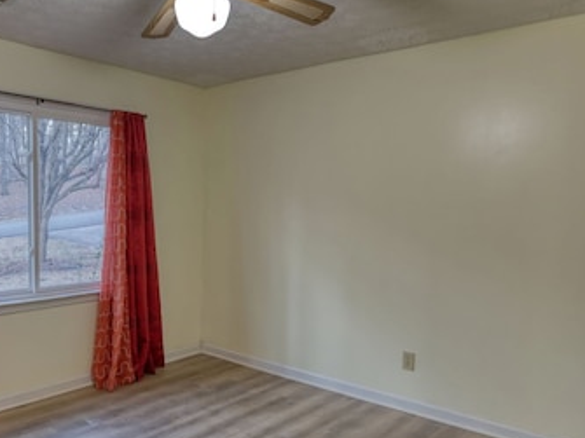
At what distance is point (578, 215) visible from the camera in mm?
3061

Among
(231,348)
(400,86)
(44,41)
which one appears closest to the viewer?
(44,41)

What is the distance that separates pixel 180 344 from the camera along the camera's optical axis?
4.34 metres

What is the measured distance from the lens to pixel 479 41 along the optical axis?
334 centimetres

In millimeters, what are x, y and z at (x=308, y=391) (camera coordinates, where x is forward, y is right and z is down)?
(3740, 98, 1327)

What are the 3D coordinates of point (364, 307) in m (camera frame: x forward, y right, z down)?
(3.70, 0.49, 0.66)

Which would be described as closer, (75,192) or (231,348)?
(75,192)

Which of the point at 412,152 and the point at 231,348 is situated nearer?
the point at 412,152

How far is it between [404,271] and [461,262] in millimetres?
367

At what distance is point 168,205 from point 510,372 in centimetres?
281

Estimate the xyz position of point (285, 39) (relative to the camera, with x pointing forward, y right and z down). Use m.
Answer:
(3.24, -0.07, -1.15)

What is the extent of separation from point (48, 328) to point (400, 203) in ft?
8.76

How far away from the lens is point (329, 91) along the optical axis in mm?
3865

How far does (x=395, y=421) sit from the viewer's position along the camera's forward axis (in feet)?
10.9

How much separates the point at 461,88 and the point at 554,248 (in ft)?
3.66

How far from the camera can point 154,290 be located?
12.7 ft

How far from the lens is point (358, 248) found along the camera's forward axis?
147 inches

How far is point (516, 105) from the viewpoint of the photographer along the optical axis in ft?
10.6

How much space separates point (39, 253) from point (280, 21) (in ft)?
7.35

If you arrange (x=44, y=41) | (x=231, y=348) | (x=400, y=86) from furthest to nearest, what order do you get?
(x=231, y=348)
(x=400, y=86)
(x=44, y=41)

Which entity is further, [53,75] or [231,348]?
[231,348]

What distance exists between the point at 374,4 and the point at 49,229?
2558 millimetres

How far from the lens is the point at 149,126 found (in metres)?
4.00
